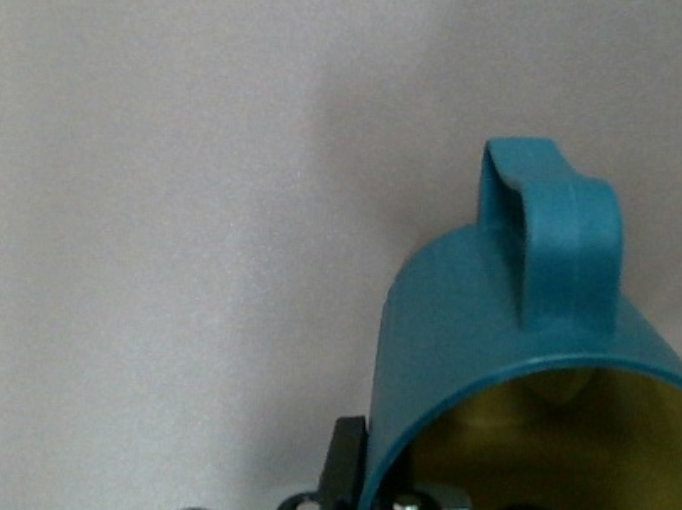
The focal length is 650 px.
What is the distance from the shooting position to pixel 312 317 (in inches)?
8.37

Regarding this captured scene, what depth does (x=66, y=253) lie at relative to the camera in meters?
0.21

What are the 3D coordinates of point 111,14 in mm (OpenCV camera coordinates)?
(-65, -69, 191)

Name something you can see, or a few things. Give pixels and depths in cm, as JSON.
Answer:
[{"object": "teal cup", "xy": [549, 413], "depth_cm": 20.1}]

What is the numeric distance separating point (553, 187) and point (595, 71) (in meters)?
0.08

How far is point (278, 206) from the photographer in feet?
0.67

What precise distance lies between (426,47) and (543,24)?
3.4cm

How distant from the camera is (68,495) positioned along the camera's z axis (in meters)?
0.24

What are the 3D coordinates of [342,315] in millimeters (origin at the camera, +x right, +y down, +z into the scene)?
(1, 19, 212)

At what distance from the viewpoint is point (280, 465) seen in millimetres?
233

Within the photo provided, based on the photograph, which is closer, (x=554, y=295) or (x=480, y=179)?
(x=554, y=295)

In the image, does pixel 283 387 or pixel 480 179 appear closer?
pixel 480 179

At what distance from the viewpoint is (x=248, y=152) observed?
0.20 m

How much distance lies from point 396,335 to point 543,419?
7.1 cm

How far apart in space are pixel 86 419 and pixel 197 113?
0.11 meters

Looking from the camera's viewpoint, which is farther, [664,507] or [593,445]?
[593,445]

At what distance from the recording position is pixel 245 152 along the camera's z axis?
19.9 centimetres

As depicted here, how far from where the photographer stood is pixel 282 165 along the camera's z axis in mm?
199
